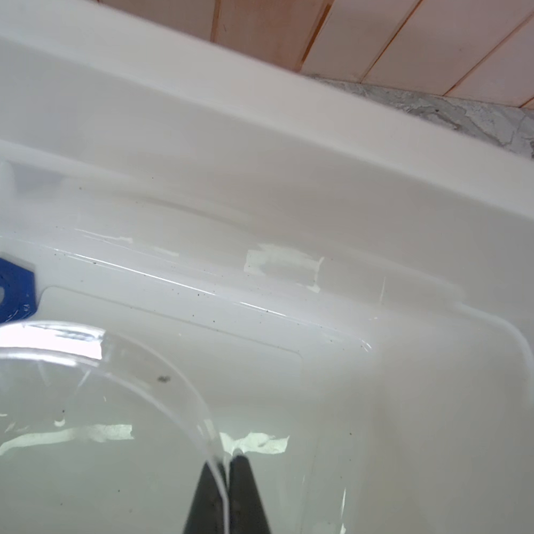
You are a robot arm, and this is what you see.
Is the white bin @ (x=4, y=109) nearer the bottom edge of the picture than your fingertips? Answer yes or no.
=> no
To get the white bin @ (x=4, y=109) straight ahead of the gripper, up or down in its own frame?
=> up
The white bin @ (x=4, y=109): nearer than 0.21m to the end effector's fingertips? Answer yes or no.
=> yes
